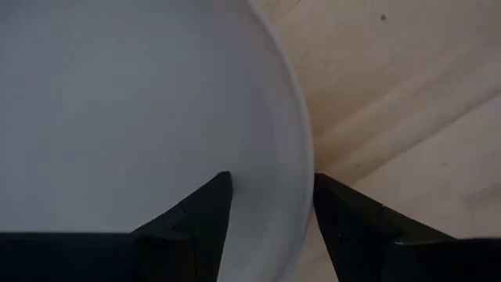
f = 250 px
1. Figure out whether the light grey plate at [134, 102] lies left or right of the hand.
The light grey plate at [134, 102]? left.
